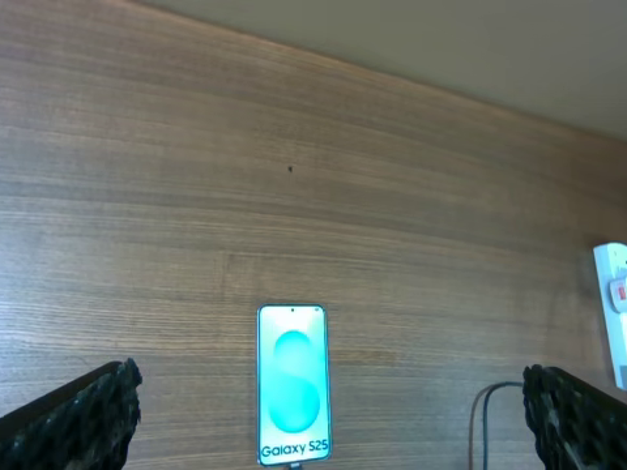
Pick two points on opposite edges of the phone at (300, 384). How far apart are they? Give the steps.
True span ≈ 6.9 cm
Edges: (258, 385), (328, 384)
Span in pixels = sqrt((328 - 258)^2 + (385 - 384)^2) = 70 px
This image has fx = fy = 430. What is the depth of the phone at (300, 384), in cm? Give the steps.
Distance = focal length * true span / span in pixels = 430 * 6.9 / 70 = 42.4 cm
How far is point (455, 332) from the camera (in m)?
0.498
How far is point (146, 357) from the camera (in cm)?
37.5
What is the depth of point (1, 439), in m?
0.061
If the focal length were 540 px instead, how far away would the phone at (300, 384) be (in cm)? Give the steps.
Distance = focal length * true span / span in pixels = 540 * 6.9 / 70 = 53.2 cm
